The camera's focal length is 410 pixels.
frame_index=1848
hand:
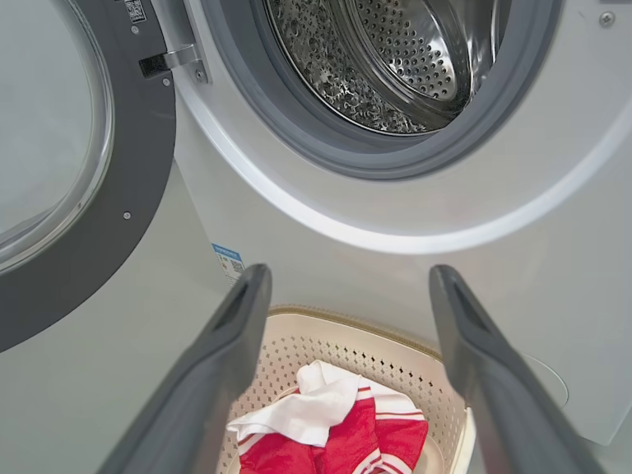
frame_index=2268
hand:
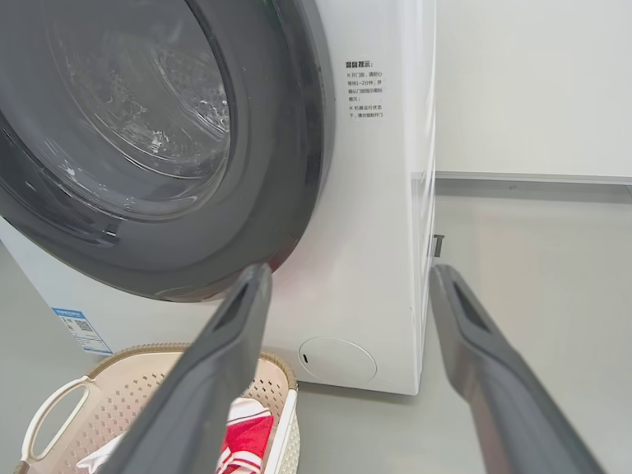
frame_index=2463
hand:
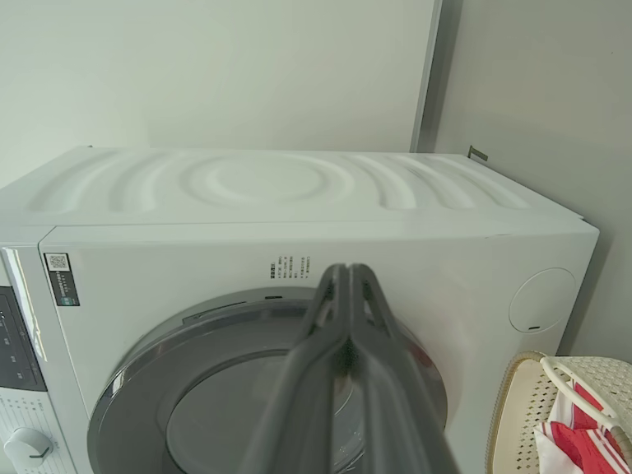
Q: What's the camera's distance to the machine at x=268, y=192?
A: 41.1 cm
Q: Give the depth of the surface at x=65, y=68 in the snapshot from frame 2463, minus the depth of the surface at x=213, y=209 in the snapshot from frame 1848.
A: 9.6 cm
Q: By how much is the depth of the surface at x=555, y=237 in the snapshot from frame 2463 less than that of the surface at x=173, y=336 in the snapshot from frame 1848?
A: 29.2 cm
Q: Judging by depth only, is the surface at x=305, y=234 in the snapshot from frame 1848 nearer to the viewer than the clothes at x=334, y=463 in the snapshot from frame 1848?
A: no
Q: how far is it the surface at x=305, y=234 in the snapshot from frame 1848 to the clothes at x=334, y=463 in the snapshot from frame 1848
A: 23.8 cm
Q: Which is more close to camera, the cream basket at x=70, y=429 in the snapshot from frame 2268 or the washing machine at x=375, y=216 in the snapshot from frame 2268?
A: the washing machine
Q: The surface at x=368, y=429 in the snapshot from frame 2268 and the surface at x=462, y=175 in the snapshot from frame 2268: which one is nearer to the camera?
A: the surface at x=368, y=429 in the snapshot from frame 2268
